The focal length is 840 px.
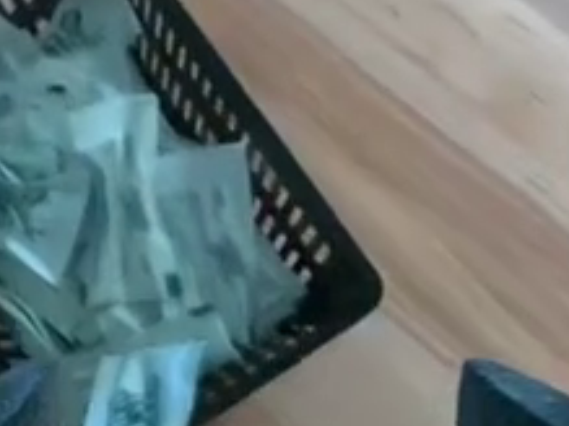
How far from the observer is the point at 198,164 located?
25.5 cm

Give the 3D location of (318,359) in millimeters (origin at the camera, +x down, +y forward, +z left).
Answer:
(49, 284, -10)

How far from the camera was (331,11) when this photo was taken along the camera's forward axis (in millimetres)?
318

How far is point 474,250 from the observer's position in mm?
297

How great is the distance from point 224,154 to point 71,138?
0.150 ft

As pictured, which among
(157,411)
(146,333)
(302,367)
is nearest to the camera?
(157,411)

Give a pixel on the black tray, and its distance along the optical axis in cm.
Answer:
(320, 271), 24.9 cm

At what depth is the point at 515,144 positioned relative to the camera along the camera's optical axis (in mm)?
308

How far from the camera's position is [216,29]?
313mm

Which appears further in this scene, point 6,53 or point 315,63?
point 315,63

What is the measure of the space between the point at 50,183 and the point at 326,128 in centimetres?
10.5

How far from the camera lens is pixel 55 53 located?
270 millimetres

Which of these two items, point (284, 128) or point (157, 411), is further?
point (284, 128)

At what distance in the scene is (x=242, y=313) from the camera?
0.834 ft

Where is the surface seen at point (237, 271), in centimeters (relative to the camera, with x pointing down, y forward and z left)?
(1.8, 25.6, 1.5)

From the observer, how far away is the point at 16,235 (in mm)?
245

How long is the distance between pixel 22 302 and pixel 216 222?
0.064 meters

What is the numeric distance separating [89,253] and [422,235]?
11.5 cm
